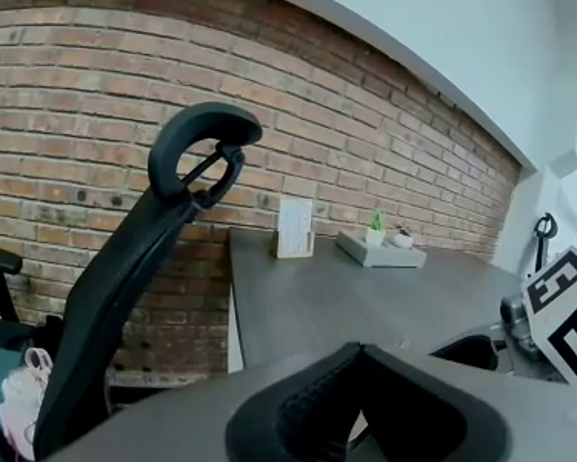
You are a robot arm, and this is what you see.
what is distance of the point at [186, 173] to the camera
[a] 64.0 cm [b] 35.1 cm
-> a
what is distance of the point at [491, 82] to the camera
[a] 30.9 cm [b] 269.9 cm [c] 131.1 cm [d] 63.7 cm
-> d
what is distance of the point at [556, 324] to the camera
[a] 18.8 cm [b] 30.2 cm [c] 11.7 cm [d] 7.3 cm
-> d
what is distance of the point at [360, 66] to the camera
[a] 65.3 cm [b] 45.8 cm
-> a
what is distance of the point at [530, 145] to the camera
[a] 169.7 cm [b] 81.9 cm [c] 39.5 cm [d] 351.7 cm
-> b
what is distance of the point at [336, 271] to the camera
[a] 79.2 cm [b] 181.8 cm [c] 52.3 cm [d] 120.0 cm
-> c
